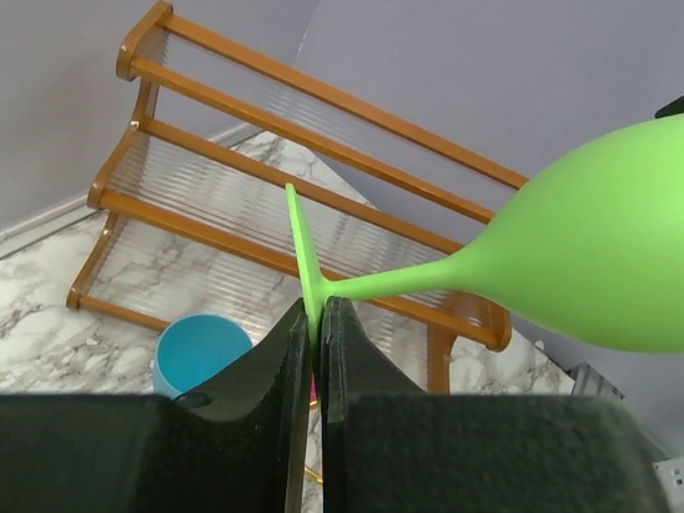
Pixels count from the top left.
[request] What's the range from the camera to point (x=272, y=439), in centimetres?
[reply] 6.1cm
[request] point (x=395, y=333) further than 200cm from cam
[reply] no
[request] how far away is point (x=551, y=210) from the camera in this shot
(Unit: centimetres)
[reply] 15.3cm
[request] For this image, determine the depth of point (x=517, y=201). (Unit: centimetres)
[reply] 16.8cm
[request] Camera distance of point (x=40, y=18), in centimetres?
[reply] 44.1cm
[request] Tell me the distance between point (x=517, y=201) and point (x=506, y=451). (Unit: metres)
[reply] 0.148m
